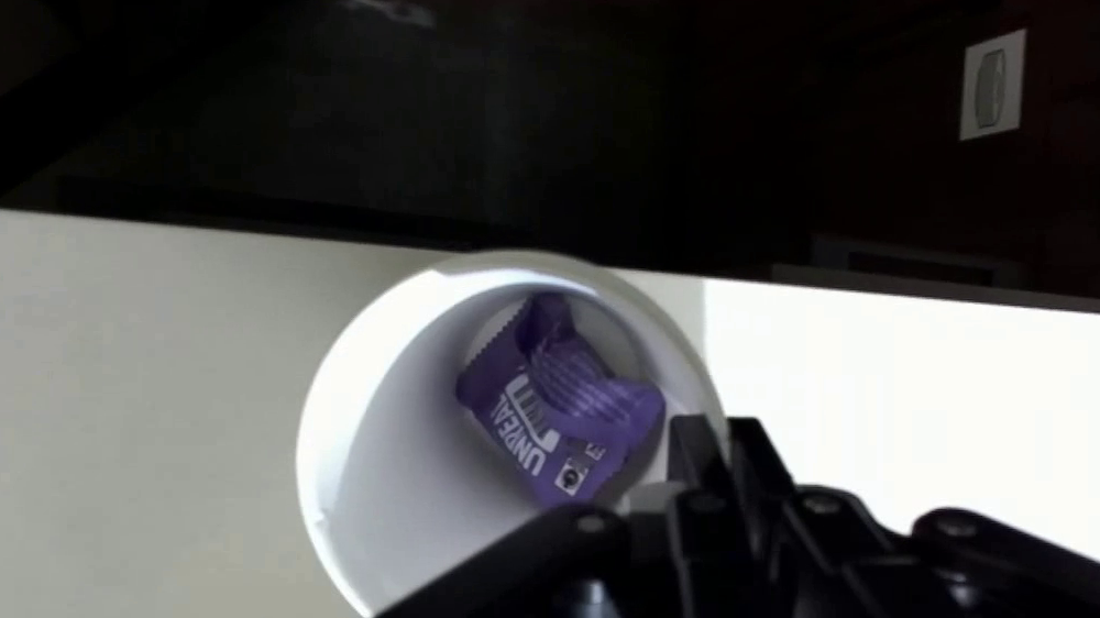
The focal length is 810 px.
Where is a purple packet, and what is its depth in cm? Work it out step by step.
Position in the image: (561, 412)
Edge pixels: (510, 459), (605, 363)
Apparent size = √((605 − 510)² + (459 − 363)²) = 135 px
Physical size ≈ 3.9 cm
Depth = focal length × physical size / apparent size = 810 × 3.9 / 135 = 23.4 cm
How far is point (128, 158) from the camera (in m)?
1.000
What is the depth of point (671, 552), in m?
0.113
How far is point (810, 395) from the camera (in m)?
0.377
